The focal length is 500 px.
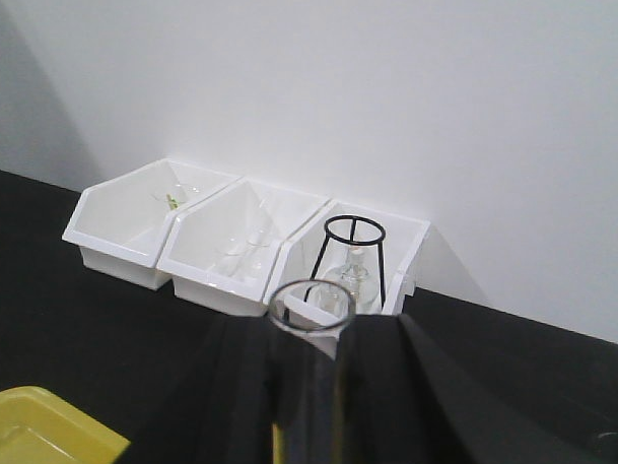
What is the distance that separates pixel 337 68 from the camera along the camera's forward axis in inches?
28.13

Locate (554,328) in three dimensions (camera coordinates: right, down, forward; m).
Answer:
(0.354, 0.139, 0.732)

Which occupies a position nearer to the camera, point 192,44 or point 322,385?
point 322,385

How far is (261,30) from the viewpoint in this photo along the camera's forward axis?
2.417 feet

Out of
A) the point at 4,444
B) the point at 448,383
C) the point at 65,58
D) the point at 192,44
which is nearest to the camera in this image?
the point at 448,383

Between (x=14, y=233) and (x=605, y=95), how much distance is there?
2.917 feet

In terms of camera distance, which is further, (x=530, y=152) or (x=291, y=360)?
(x=530, y=152)

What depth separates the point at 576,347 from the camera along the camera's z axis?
694 millimetres

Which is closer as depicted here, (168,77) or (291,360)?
(291,360)

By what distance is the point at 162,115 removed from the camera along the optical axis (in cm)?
86.2

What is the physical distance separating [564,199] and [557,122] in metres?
0.104

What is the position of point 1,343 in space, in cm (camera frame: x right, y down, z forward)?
(-36.0, 13.1, 59.4)

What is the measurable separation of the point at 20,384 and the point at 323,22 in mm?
582

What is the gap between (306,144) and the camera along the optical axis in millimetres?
780

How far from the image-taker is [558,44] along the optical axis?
60.2 cm

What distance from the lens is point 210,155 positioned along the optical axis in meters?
0.858

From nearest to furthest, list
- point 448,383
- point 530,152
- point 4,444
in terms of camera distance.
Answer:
point 448,383
point 4,444
point 530,152

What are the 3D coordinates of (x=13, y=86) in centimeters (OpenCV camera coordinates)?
(-57.2, -28.2, 97.0)

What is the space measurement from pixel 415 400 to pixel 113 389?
0.531m

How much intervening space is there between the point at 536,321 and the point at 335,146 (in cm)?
39.3

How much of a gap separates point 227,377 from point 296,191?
28.76 inches

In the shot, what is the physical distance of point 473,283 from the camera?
0.762m

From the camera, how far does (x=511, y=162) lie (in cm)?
67.5
